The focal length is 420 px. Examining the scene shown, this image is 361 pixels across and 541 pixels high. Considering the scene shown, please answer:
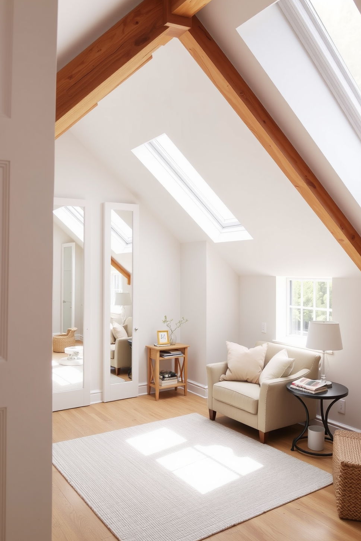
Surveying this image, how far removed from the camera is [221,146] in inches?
137

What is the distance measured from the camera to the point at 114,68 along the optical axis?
258cm

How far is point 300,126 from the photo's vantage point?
2781 mm

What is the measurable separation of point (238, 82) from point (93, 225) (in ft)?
8.31

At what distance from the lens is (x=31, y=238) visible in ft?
4.19

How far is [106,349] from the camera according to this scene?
191 inches

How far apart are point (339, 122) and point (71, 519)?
3.10m

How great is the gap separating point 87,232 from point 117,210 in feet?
1.55

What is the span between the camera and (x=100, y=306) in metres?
4.84

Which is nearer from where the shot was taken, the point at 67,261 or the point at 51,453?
the point at 51,453

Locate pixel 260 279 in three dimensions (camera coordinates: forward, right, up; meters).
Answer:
(5.00, 0.96, -0.11)

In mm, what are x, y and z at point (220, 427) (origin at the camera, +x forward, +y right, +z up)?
(4086, 387, -1524)

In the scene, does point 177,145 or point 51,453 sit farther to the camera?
point 177,145

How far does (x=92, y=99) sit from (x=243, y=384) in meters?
2.84

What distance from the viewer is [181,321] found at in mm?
5438

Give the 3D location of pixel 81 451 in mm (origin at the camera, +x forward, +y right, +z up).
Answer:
(3530, -833, -1525)

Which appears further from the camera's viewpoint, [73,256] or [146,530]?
[73,256]

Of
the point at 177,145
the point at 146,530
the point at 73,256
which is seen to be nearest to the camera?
the point at 146,530

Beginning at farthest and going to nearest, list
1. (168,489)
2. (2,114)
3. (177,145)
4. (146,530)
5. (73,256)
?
(73,256)
(177,145)
(168,489)
(146,530)
(2,114)

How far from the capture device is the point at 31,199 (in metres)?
1.28

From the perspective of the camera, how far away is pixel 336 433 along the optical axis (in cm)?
307

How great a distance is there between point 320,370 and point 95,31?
3.49m

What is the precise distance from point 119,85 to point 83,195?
154cm
